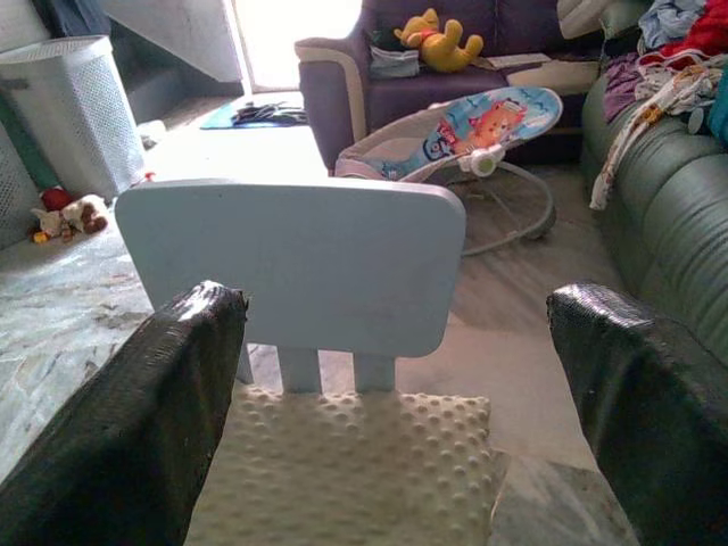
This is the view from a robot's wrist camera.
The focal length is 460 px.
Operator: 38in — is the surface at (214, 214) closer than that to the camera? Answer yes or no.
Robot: yes
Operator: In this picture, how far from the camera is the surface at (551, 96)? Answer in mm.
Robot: roughly 1365mm
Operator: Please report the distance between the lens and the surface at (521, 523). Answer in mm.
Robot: roughly 813mm
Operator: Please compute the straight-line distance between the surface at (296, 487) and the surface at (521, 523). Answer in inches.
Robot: roughly 21.7in
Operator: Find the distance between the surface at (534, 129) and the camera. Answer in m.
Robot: roughly 1.285m
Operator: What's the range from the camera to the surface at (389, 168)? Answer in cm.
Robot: roughly 151.4cm
